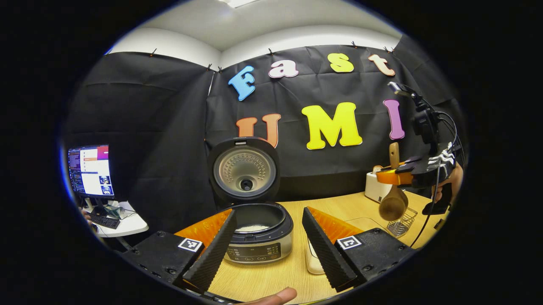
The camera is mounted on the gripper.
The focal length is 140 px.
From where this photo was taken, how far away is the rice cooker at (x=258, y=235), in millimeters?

Roughly 215mm from the viewpoint.

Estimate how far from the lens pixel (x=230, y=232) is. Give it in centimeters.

Around 11.1cm.

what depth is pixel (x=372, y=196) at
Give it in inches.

It's 20.2in away.

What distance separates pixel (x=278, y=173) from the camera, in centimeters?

I'd estimate 39.5cm.

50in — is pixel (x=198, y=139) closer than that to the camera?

yes

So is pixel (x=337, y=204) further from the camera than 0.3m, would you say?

yes

